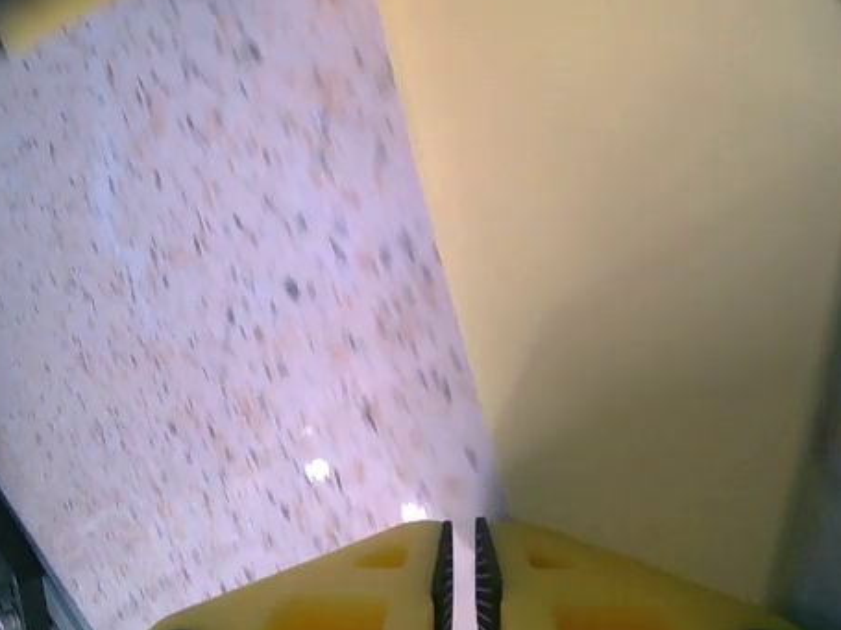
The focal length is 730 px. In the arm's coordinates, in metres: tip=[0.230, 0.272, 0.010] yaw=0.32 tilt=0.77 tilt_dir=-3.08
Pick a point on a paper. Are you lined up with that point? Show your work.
Paper: at (638, 207)
Where the gripper would land if lowered straight down: (491, 540)
Gap right in the picture: about 0.020 m
Gap up in the picture: about 0.047 m
Picture right, in the arm's axes = (cos(yaw), sin(yaw)) = (cos(0.32), sin(0.32)) = (0.949, 0.315)
Picture up, in the arm's axes = (-sin(yaw), cos(yaw)) = (-0.315, 0.949)
Move = gap right * picture right + gap up * picture up = 0.020 * (0.949, 0.315) + 0.047 * (-0.315, 0.949) = (0.004, 0.051) m
Goal = tip + move = (0.230, 0.272) + (0.004, 0.051) = (0.234, 0.323) m
Distance to move = sqrt(0.004^2 + 0.051^2) = 0.051 m
Lined up (within 0.02 m)? 0.051 >= 0.02, so no
